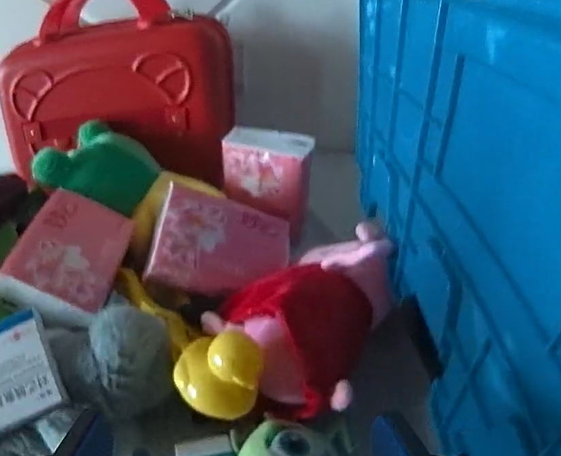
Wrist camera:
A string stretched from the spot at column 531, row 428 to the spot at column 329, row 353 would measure 136 mm.
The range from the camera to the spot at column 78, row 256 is 303 mm.
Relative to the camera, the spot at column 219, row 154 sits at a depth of 472 mm.
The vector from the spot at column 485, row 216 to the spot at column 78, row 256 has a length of 283 mm.
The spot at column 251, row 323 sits 247 mm from the camera.
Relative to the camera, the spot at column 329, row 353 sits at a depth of 247 mm.
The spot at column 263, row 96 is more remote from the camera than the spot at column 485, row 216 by 452 mm.
